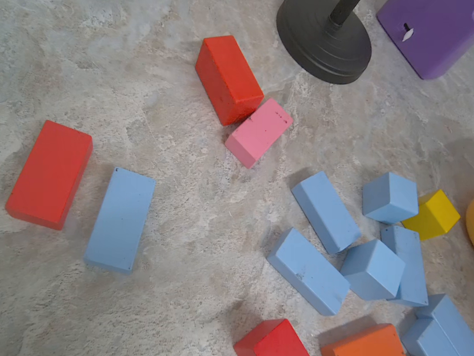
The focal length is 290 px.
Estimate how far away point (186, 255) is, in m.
0.19
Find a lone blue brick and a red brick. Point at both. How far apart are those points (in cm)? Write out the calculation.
Lone blue brick: pixel (120, 220), depth ≈ 17.5 cm
Red brick: pixel (51, 175), depth ≈ 17.1 cm
Difference in the image plane ≈ 4.6 cm
Depth difference = 17.5 - 17.1 = 0.4 cm
Straight-line distance = √(difference in the image plane² + depth difference²) = √(4.6² + 0.4²) = 4.6 cm
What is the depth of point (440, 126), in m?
0.33
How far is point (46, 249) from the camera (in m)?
0.17
